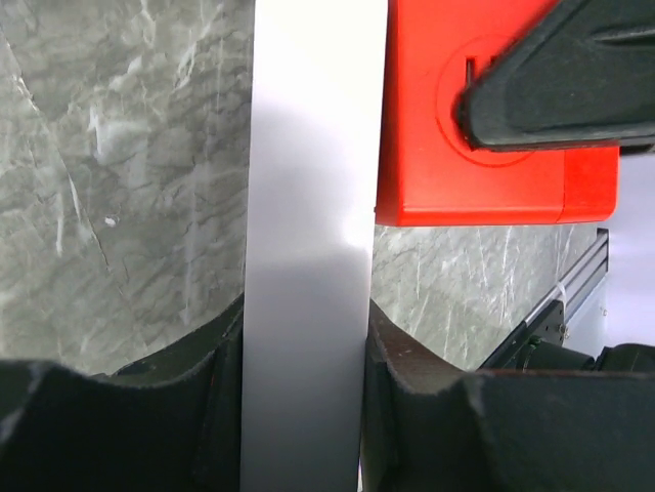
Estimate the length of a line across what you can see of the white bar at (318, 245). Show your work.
Physical span ≈ 2.9 cm
Edge pixels: (247, 243), (372, 248)
Span in the image = sqrt((372 - 247)^2 + (248 - 243)^2) = 125 px
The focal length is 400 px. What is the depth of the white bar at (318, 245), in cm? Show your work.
Distance = focal length * physical span / span in the image = 400 * 2.9 / 125 = 9.3 cm
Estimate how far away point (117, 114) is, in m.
0.16
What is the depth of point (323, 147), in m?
0.09
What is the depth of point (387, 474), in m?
0.07
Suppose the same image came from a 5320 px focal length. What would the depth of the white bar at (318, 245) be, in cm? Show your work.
Distance = focal length * physical span / span in the image = 5320 * 2.9 / 125 = 123.4 cm
